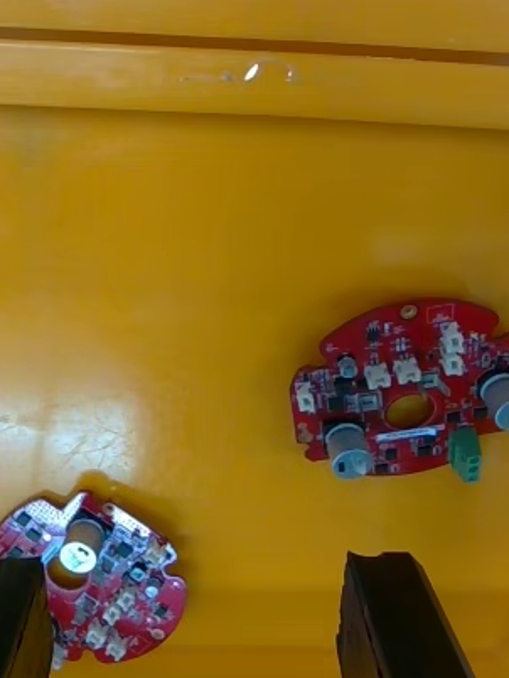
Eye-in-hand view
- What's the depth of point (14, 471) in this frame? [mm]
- Point (14, 471) sits about 281 millimeters away.
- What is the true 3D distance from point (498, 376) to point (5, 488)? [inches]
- Just about 8.1 inches.
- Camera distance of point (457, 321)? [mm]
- Point (457, 321) sits about 246 millimeters away.
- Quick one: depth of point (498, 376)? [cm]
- I'd estimate 26.1 centimeters.
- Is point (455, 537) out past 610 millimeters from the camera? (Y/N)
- N.
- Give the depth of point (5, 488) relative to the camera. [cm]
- Maybe 28.6 centimeters.
